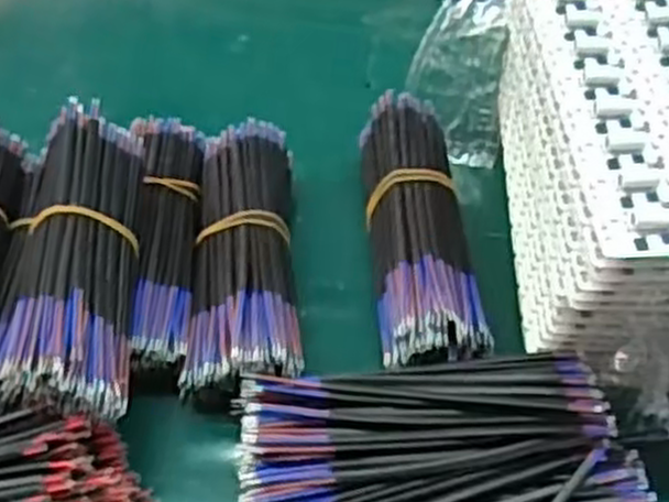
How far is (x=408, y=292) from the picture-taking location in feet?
1.287

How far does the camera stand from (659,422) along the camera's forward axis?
380mm

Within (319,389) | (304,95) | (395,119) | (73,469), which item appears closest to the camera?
(73,469)

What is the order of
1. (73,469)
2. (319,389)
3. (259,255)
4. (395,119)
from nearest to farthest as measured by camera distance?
(73,469)
(319,389)
(259,255)
(395,119)

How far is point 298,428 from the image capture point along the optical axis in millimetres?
355

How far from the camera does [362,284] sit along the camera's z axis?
1.448 feet

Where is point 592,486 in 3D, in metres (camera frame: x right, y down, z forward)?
(0.099, 0.091, 0.344)

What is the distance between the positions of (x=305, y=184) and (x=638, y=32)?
0.191 m

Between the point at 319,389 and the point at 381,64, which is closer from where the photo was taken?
the point at 319,389

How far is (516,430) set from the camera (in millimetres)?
350

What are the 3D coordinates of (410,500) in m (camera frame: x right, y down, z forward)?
(0.029, 0.096, 0.340)

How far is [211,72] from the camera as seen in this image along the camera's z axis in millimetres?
558

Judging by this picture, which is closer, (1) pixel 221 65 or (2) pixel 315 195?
(2) pixel 315 195

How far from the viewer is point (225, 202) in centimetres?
43.5

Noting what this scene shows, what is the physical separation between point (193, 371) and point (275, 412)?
4.6cm

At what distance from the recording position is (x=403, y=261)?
400mm

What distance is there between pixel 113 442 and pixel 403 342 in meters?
0.132

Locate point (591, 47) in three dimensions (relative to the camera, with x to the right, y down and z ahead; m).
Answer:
(0.107, -0.085, 0.373)

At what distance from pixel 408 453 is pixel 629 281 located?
0.347 ft

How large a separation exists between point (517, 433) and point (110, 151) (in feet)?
0.728

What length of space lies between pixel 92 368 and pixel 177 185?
0.420 feet

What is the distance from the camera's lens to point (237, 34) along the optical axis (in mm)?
576

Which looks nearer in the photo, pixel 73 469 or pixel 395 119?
pixel 73 469
